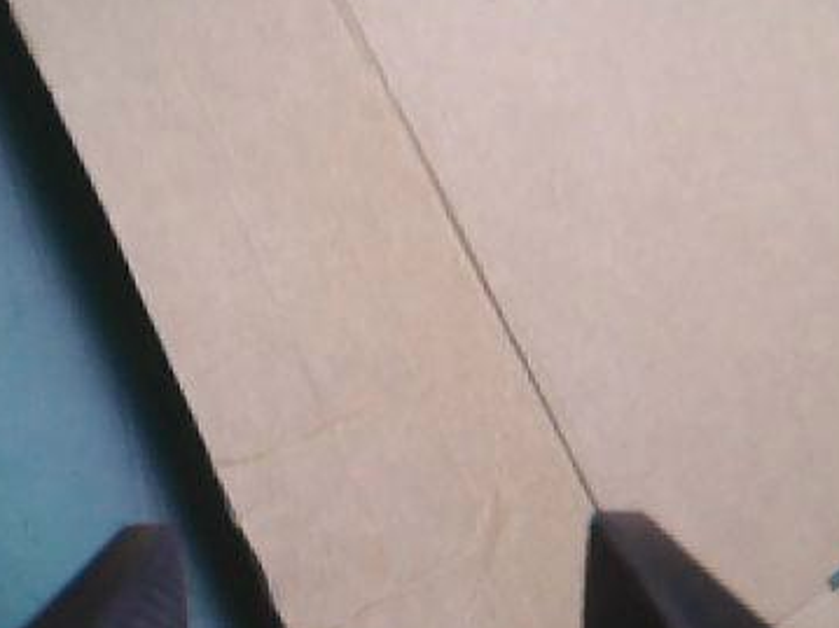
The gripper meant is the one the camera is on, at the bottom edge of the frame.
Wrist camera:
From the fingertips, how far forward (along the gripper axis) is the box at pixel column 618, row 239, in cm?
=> 21 cm
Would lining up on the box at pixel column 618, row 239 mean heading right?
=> Yes
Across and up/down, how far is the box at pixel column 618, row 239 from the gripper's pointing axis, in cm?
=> Right: 7 cm, then down: 3 cm
